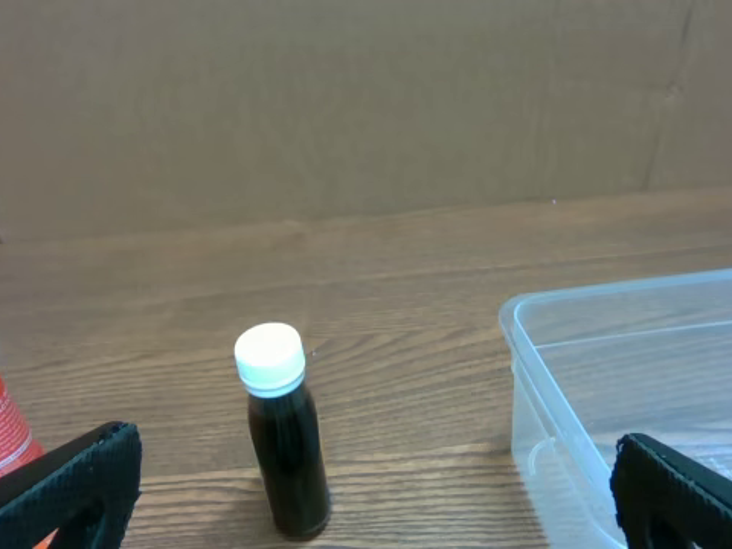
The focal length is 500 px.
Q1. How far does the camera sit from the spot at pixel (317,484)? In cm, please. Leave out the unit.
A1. 24.2

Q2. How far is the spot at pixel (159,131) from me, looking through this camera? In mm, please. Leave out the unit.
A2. 552

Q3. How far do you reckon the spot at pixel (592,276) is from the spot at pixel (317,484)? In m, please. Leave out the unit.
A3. 0.332

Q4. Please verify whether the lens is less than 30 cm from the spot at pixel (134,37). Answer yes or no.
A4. No

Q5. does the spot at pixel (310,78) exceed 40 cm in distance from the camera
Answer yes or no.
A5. Yes

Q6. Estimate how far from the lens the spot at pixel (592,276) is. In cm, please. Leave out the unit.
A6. 45.5

